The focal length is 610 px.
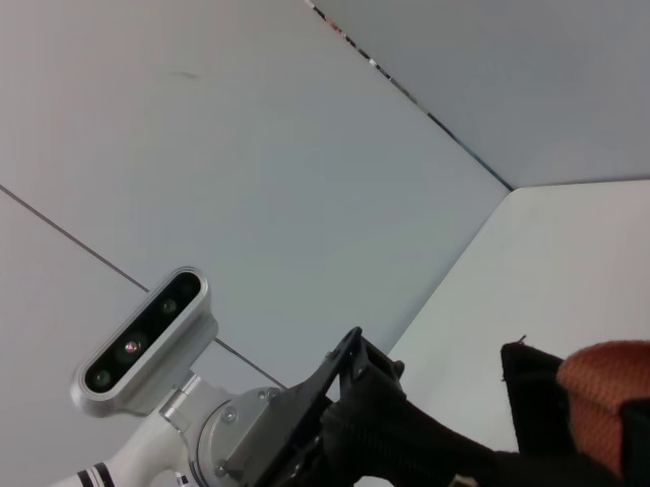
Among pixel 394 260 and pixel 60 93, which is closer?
pixel 60 93

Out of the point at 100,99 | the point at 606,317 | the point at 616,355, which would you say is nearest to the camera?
the point at 616,355

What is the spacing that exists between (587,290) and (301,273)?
350 mm

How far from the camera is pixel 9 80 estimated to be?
2.232ft

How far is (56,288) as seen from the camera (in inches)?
27.83

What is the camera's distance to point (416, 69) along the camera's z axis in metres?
0.715

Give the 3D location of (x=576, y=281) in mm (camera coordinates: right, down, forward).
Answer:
(229, 34, 581)

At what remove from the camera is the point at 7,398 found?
2.310 feet

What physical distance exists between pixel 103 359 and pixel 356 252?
533 mm

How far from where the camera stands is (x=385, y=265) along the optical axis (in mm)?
809

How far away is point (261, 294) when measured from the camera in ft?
2.525

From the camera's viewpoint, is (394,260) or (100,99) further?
(394,260)

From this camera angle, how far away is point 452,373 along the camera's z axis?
668 mm

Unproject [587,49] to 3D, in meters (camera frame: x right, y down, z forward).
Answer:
(0.207, -0.159, 0.503)

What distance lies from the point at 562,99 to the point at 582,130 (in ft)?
0.141

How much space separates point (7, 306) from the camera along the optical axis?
0.696 m

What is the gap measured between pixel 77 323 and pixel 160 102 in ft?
0.896
